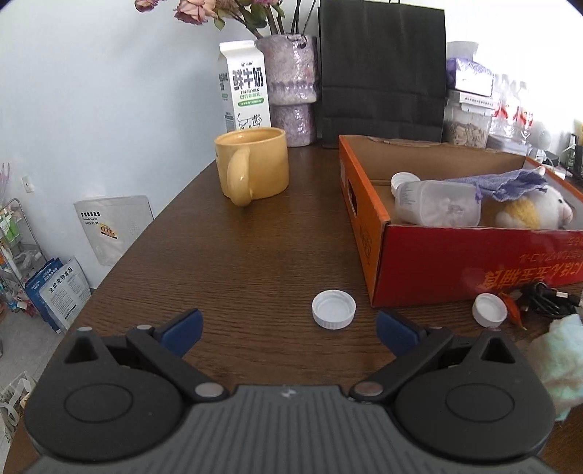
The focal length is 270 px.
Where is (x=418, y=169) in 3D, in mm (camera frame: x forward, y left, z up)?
(339, -179, 102)

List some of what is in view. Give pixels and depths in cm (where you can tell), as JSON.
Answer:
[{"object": "box", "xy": [367, 233]}, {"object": "loose cap", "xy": [333, 309], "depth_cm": 17.8}, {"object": "soft pale wad", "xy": [560, 361]}, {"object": "table", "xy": [236, 262], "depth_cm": 24.3}, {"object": "glazed yellow mug", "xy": [251, 166]}]

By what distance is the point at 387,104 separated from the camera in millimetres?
459

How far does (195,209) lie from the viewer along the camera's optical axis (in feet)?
1.09

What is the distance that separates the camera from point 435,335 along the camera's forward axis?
0.08 m

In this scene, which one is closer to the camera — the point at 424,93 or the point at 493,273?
the point at 493,273

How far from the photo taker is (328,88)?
46.3 centimetres

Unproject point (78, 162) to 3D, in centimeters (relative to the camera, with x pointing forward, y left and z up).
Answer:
(73.9, 77.2, 29.6)

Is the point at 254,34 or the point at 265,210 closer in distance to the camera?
the point at 265,210

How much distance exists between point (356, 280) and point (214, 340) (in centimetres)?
11.7

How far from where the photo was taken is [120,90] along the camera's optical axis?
0.59 m

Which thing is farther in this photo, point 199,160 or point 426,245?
point 199,160

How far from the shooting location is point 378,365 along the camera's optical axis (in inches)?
5.86

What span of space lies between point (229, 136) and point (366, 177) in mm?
235

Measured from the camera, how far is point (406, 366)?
0.221ft

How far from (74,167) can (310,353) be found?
106.9cm

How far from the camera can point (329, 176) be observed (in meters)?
0.40

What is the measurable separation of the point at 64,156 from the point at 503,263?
1.21 metres
